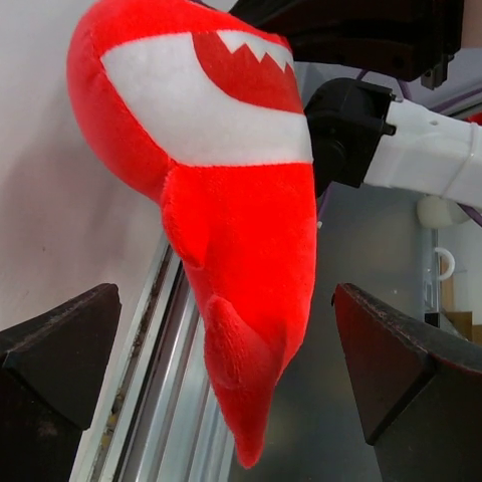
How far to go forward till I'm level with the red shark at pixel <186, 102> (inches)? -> 2.2 inches or so.
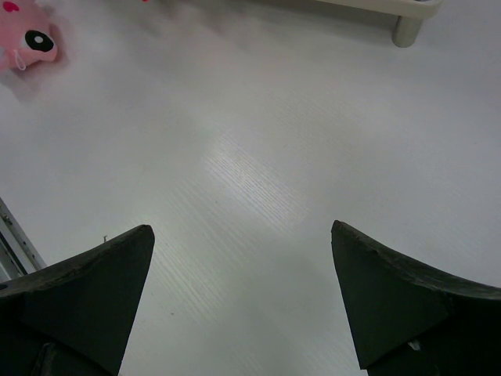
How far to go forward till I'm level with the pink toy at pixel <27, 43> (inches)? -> 12.6 inches or so.
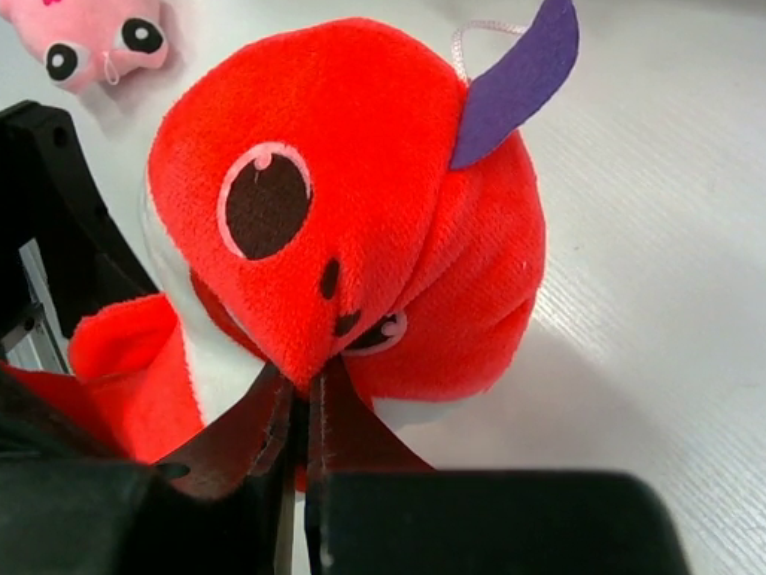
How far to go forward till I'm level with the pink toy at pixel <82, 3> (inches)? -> 14.1 inches or so.
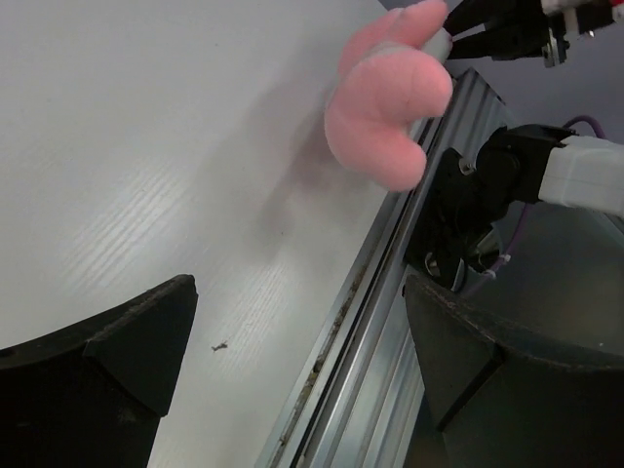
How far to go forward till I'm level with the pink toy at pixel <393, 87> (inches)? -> 5.0 inches or so.
